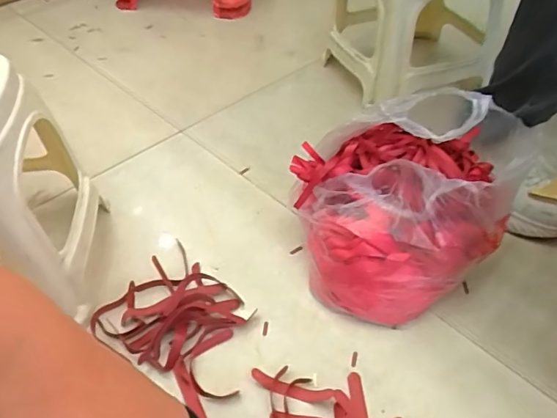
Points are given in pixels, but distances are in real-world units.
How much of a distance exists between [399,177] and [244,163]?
0.339 metres

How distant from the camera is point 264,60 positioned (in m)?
1.097

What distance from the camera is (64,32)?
1283 mm

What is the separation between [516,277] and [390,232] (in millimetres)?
234

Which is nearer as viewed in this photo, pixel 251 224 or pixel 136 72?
pixel 251 224

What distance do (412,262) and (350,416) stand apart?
0.189m

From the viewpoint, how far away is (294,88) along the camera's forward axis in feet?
3.380

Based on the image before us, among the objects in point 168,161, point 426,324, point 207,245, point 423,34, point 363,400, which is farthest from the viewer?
point 423,34

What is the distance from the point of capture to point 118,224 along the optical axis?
0.801 m

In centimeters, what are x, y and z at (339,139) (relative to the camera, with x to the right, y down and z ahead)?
(8.3, -9.4, 65.9)

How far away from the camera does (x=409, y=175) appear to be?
0.583 metres

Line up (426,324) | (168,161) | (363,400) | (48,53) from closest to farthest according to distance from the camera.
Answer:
1. (363,400)
2. (426,324)
3. (168,161)
4. (48,53)

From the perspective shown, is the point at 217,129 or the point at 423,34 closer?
the point at 217,129

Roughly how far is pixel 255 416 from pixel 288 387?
1.98 inches

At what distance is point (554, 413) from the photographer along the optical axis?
1.776ft

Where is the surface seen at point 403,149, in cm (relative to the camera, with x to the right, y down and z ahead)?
(16.3, -7.8, 63.7)

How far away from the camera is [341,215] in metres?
0.600

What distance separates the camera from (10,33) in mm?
1303

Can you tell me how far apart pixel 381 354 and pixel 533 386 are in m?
0.176

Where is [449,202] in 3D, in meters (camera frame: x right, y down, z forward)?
(0.195, -0.008, 0.554)

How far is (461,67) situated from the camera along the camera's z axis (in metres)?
0.892

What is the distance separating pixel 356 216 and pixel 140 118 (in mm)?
586

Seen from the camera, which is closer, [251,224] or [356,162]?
[356,162]
